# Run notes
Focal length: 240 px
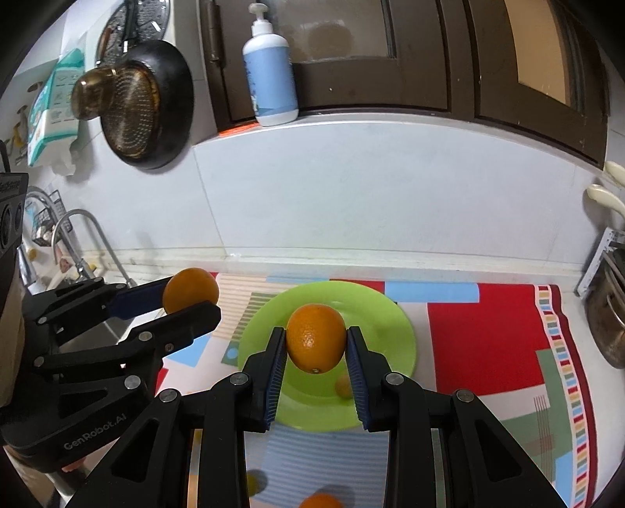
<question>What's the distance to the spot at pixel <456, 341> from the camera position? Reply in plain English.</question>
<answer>In this image, the depth of the spot at pixel <456, 341> is roughly 10.7 in.</answer>
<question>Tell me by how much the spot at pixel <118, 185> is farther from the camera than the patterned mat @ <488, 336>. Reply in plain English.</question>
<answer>The additional distance from the camera to the spot at pixel <118, 185>, beyond the patterned mat @ <488, 336>, is 3.5 in.</answer>
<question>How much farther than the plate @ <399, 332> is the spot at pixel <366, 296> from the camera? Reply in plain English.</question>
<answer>Behind the plate @ <399, 332>, at a greater camera distance, sits the spot at pixel <366, 296>, by 2.1 in.</answer>
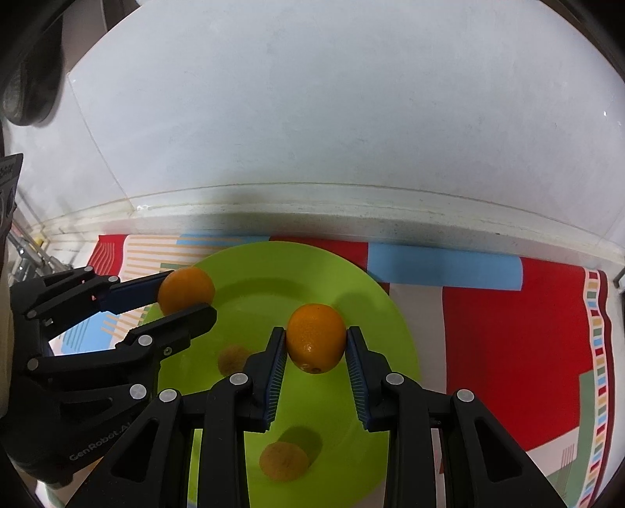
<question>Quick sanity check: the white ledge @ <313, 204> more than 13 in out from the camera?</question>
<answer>Nope.</answer>
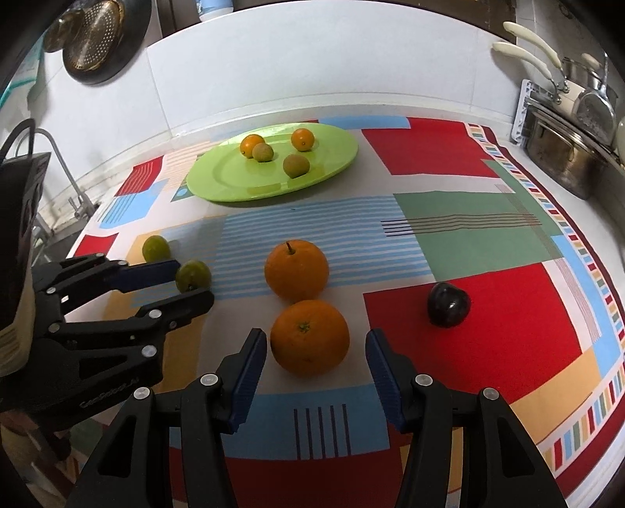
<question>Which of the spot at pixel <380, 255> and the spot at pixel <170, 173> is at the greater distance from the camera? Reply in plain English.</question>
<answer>Ranking the spot at pixel <380, 255> and the spot at pixel <170, 173> by depth, the farther comes out as the spot at pixel <170, 173>.</answer>
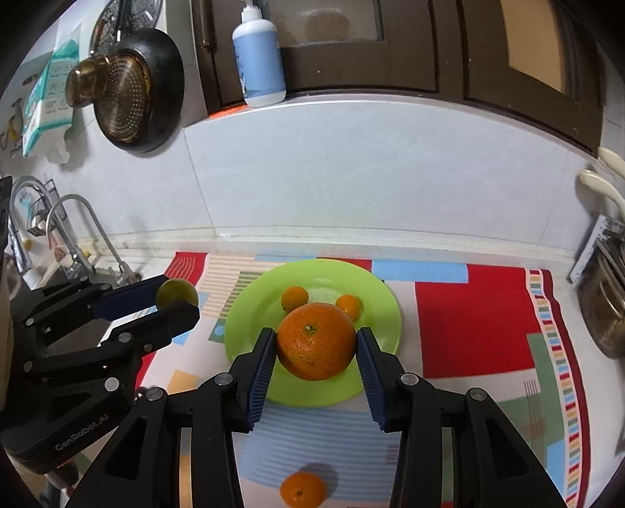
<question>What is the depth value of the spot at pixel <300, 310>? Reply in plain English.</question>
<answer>The spot at pixel <300, 310> lies at roughly 4.8 in from the camera.</answer>
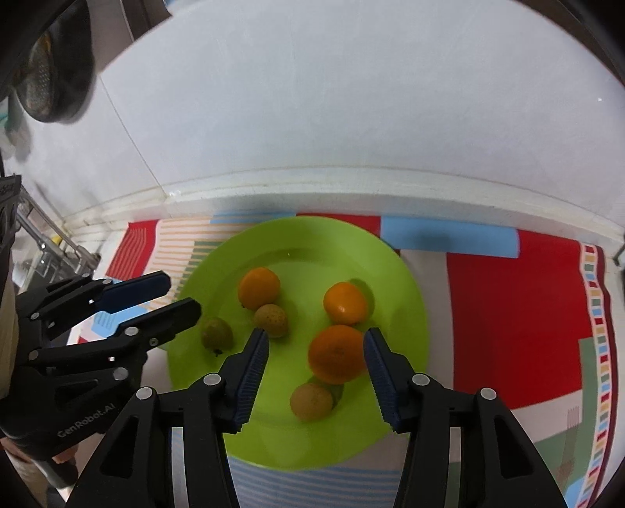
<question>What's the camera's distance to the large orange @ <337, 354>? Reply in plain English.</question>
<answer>Measured from the camera, the large orange @ <337, 354> is 5.7 in away.</answer>
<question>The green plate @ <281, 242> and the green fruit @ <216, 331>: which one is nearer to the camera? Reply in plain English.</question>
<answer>From the camera's viewpoint, the closer of the green plate @ <281, 242> and the green fruit @ <216, 331> is the green fruit.</answer>
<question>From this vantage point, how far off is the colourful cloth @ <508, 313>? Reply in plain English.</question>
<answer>Seen from the camera, the colourful cloth @ <508, 313> lies at a depth of 6.5 in.</answer>
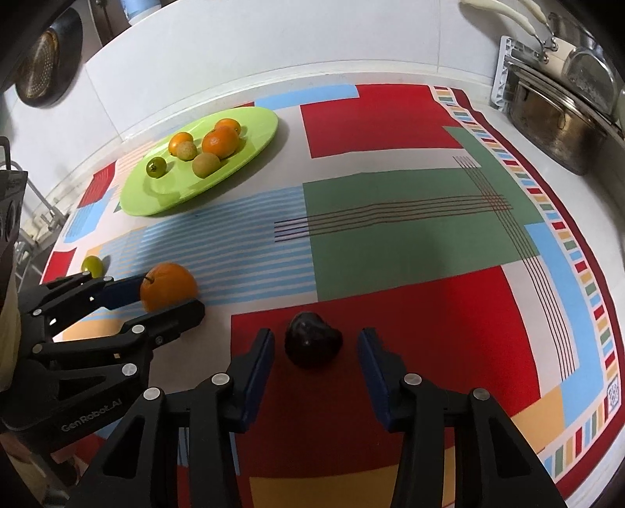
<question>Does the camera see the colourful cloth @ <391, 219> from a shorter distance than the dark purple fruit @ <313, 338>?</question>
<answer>Nope.</answer>
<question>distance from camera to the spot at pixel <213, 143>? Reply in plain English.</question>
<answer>From the lens, the spot at pixel <213, 143> is about 8.3 in away.</answer>
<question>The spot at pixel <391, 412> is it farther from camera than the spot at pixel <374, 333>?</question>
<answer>Nope.</answer>
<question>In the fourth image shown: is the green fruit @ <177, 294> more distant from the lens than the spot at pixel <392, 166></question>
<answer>Nope.</answer>
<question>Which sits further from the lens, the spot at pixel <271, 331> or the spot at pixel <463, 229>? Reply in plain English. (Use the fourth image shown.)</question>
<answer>Comparing how far the spot at pixel <463, 229> and the spot at pixel <271, 331> are from the camera, the farther is the spot at pixel <463, 229>.</answer>
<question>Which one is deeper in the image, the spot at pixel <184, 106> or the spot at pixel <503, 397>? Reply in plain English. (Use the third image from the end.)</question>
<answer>For the spot at pixel <503, 397> versus the spot at pixel <184, 106>, the deeper object is the spot at pixel <184, 106>.</answer>
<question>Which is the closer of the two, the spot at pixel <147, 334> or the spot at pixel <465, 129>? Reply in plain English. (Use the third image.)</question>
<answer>Comparing how far the spot at pixel <147, 334> and the spot at pixel <465, 129> are from the camera, the nearer is the spot at pixel <147, 334>.</answer>
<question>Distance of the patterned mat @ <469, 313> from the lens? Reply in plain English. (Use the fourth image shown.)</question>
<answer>Relative to the camera, the patterned mat @ <469, 313> sits at a depth of 11.0 in.</answer>
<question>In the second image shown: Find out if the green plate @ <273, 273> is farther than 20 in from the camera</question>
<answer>Nope.</answer>
